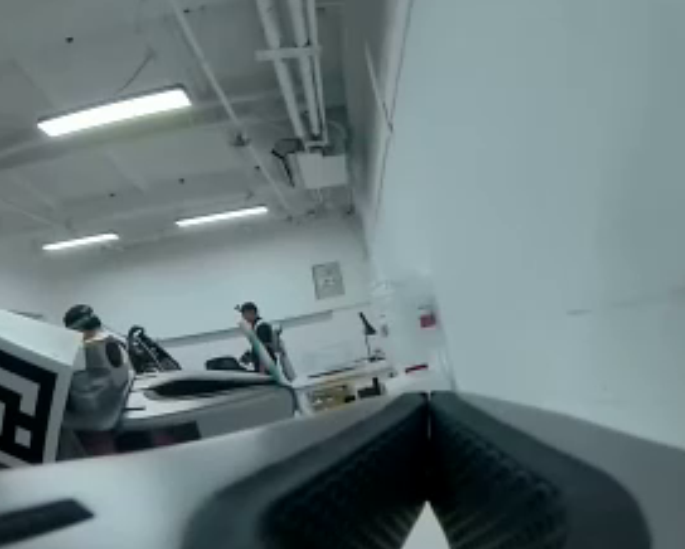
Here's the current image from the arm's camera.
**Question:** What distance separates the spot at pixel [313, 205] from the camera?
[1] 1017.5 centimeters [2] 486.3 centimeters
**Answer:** [2] 486.3 centimeters

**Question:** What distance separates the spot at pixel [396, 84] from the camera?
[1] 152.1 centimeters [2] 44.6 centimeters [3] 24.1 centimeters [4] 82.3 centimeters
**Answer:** [1] 152.1 centimeters

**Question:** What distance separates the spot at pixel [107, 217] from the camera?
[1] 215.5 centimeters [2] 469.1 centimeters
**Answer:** [2] 469.1 centimeters

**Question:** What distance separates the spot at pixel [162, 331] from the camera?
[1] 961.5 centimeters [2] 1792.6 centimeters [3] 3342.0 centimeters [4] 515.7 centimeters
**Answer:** [4] 515.7 centimeters

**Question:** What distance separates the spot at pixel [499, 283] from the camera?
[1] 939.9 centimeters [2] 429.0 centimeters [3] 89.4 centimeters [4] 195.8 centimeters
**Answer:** [3] 89.4 centimeters

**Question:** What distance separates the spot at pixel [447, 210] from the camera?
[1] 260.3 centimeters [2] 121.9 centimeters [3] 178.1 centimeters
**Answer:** [2] 121.9 centimeters

